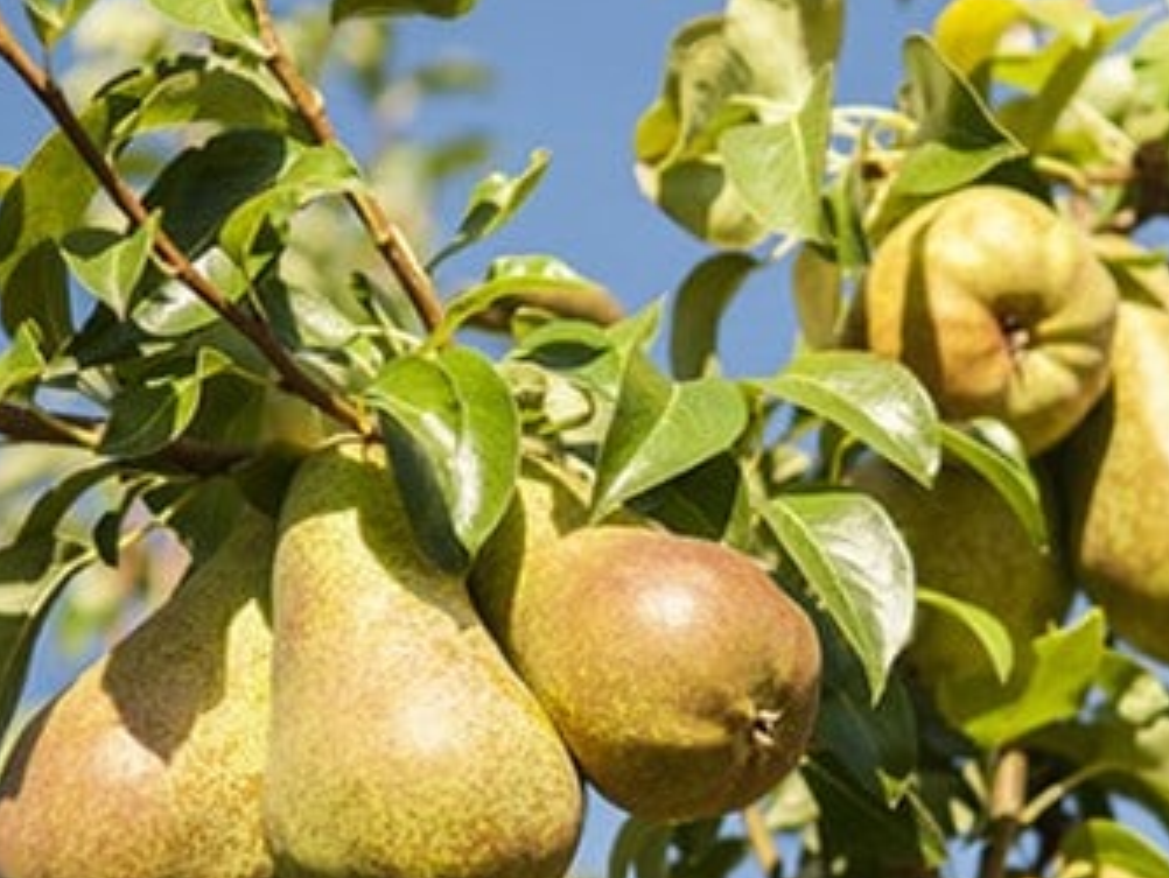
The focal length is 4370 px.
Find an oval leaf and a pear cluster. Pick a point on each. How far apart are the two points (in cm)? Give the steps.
Oval leaf: at (449, 445), depth ≈ 90.2 cm
Pear cluster: at (386, 732), depth ≈ 87.6 cm
Offset in the image plane ≈ 5.9 cm
Depth offset = 90.2 − 87.6 = 2.6 cm
Distance = √(offset in the image plane² + depth offset²) = √(5.9² + 2.6²) = 6.4 cm
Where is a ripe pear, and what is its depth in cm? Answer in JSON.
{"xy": [400, 739], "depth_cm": 87.6}
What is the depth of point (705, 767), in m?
0.903
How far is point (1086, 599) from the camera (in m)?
1.190
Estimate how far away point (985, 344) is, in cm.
110.9
